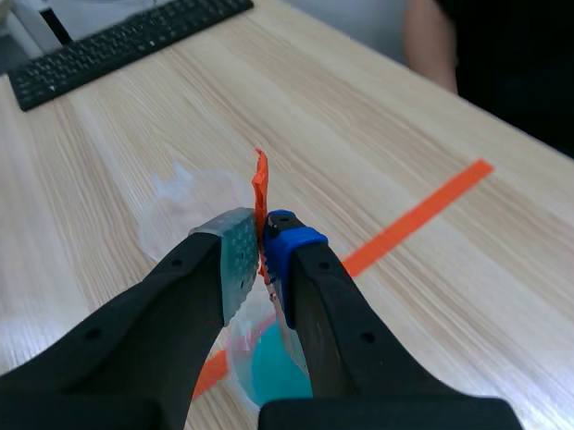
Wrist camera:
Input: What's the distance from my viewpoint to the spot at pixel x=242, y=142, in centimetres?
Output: The camera sees the spot at pixel x=242, y=142 at a depth of 45.8 cm.
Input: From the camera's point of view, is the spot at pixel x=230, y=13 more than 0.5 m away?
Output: Yep
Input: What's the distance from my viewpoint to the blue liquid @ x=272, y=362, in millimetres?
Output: From the lens, the blue liquid @ x=272, y=362 is about 274 mm away.
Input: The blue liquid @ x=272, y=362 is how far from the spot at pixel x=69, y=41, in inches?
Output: A straight line from the spot at pixel x=69, y=41 to the blue liquid @ x=272, y=362 would be 29.6 in long.
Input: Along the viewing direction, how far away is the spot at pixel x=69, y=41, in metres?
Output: In camera coordinates, the spot at pixel x=69, y=41 has a depth of 0.709 m.
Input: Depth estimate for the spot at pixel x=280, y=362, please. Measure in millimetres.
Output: Measured from the camera, the spot at pixel x=280, y=362 is 272 mm away.
